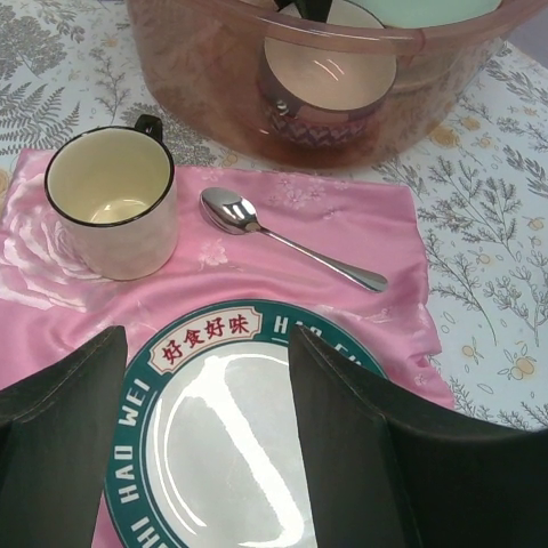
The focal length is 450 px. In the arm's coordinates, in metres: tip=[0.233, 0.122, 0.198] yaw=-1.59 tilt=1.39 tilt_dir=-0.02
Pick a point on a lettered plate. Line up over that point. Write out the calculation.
Lettered plate: at (206, 474)
Where the gripper would land: (202, 435)
Offset right in the image ≈ 0.003 m
Offset up in the image ≈ -0.025 m
Image right, in the arm's axes = (cos(yaw), sin(yaw)) = (cos(-1.59), sin(-1.59)) = (-0.019, -1.000)
Image up, in the arm's axes = (-sin(yaw), cos(yaw)) = (1.000, -0.019)
Move = offset right × image right + offset up × image up = 0.003 × (-0.019, -1.000) + (-0.025) × (1.000, -0.019) = (-0.025, -0.003) m
Goal = tip + move = (0.233, 0.122) + (-0.025, -0.003) = (0.208, 0.119) m
Length of the move = √((-0.025)² + (-0.003)²) = 0.025 m
Lined up already (within 0.02 m)? 0.025 ≥ 0.02, so no
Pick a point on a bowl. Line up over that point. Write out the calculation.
Bowl: at (199, 46)
Where the gripper would land: (202, 435)
Offset right in the image ≈ -0.007 m
Offset up in the image ≈ 0.264 m
Image right, in the arm's axes = (cos(yaw), sin(yaw)) = (cos(-1.59), sin(-1.59)) = (-0.019, -1.000)
Image up, in the arm's axes = (-sin(yaw), cos(yaw)) = (1.000, -0.019)
Move = offset right × image right + offset up × image up = -0.007 × (-0.019, -1.000) + 0.264 × (1.000, -0.019) = (0.264, 0.002) m
Goal = tip + move = (0.233, 0.122) + (0.264, 0.002) = (0.497, 0.124) m
Length of the move = √(0.264² + 0.002²) = 0.264 m
Lined up already (within 0.02 m)? 0.264 ≥ 0.02, so no
